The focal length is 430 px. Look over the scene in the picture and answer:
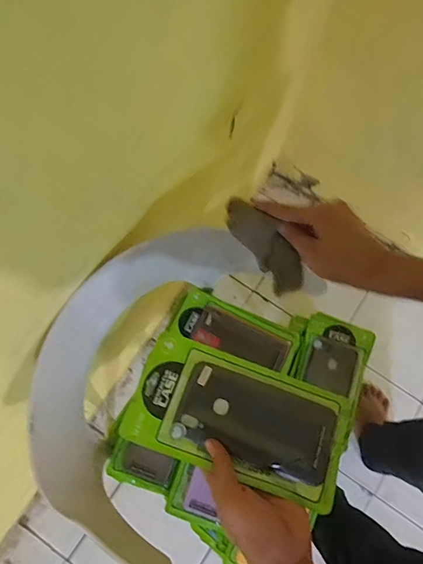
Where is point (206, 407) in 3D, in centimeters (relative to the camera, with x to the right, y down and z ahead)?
(-0.5, 12.4, 42.3)

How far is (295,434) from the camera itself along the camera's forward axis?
0.420 metres

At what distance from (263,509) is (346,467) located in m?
0.925

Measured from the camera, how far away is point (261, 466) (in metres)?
0.407

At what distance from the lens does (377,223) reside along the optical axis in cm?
128.9

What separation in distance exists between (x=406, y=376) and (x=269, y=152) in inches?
31.02

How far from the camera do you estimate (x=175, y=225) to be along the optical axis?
82.6 centimetres

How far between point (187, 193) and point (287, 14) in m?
0.385

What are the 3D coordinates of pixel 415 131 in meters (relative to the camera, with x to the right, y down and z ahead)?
(0.437, -0.323, 0.917)

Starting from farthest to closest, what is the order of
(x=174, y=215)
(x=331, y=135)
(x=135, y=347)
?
(x=135, y=347)
(x=331, y=135)
(x=174, y=215)

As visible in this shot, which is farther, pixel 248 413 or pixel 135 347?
pixel 135 347

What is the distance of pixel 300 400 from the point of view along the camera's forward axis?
1.425 feet

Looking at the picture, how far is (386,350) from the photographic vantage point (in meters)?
1.281

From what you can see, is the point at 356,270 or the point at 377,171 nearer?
the point at 356,270

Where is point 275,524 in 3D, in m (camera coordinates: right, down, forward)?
(0.055, 0.207, 0.364)

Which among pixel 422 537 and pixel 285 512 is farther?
pixel 422 537

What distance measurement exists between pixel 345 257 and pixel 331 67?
2.025ft

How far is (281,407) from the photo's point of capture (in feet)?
1.414

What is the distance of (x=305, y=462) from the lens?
1.345 feet

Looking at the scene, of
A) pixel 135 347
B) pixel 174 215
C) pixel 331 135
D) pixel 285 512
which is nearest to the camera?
pixel 285 512

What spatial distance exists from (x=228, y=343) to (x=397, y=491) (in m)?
0.790

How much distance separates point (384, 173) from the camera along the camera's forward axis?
3.558 ft

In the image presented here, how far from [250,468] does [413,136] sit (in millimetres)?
826
